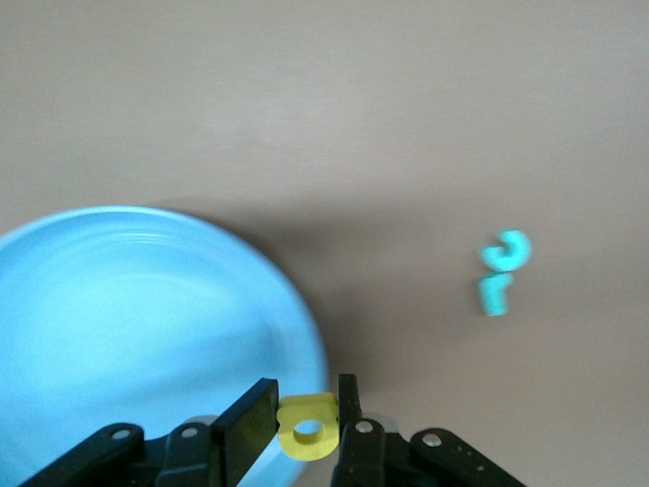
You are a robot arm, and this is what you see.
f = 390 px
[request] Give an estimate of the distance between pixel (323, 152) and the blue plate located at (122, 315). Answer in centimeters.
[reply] 14.3cm
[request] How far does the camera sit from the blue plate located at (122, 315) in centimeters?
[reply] 21.5cm
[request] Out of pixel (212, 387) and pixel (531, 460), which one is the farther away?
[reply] pixel (531, 460)
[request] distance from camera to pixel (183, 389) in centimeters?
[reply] 22.6cm
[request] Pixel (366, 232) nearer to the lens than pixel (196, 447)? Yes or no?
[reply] no
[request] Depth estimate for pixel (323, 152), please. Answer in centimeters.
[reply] 21.8cm
